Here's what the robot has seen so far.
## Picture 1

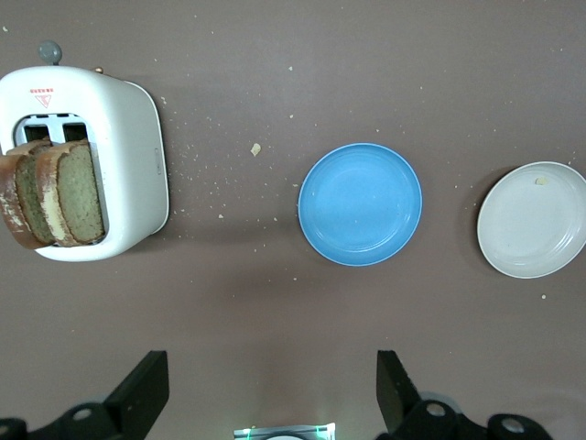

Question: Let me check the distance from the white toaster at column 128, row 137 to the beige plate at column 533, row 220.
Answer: 63.8 centimeters

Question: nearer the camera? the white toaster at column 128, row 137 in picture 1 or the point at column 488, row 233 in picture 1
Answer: the white toaster at column 128, row 137 in picture 1

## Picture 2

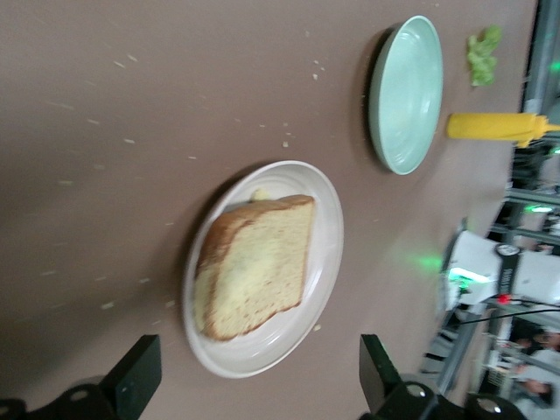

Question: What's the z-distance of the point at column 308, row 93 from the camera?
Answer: 33.6 centimeters

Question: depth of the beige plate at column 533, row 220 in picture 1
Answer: 59.9 centimeters

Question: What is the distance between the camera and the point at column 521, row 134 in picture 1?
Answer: 57.3 centimeters

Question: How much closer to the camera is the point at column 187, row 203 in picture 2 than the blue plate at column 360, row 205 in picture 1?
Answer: 32.6 centimeters

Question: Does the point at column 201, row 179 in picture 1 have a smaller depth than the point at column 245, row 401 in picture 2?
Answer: nope

